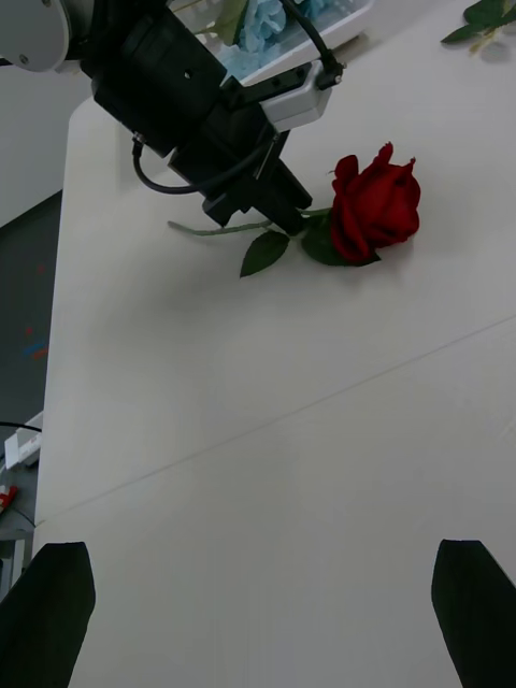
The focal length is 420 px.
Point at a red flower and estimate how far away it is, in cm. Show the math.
Pixel: (382, 204)
Opposite edges: (333, 203), (417, 203)
Apparent size = 417 - 333 = 84 px
True size ≈ 6.7 cm
Distance = focal length * true size / apparent size = 420 * 6.7 / 84 = 33.5 cm
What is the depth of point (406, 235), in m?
0.329
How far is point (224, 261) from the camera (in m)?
0.447
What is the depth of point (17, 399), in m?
1.774
